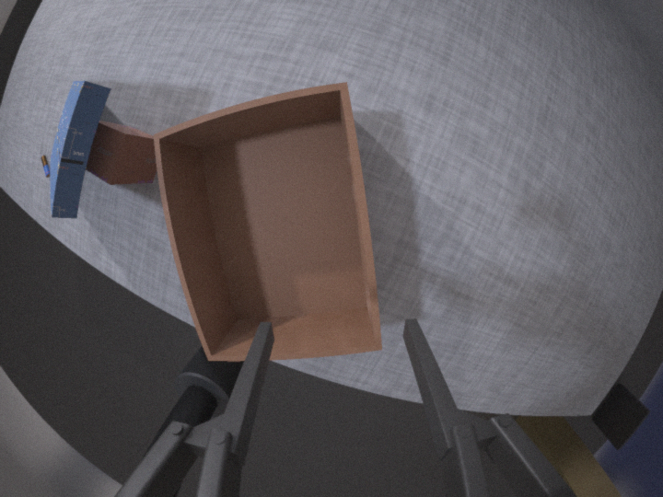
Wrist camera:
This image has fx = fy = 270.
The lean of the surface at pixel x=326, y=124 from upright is 89 deg.
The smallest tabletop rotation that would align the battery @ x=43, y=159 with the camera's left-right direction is 57 deg.
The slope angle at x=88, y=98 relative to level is 64 deg.
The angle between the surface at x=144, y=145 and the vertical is 0 deg.
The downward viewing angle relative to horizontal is 77 deg.
